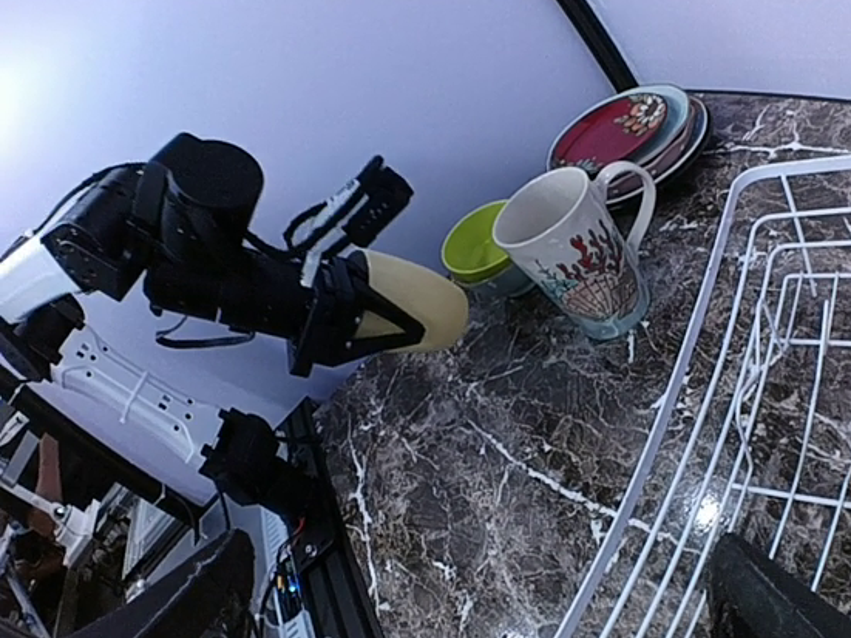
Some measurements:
Q: If the mug switched sides relative to the gripper, would it end up on the camera's left?
A: yes
Q: Should a rope on the mug be pulled leftwards to centre it in the frame?
A: yes
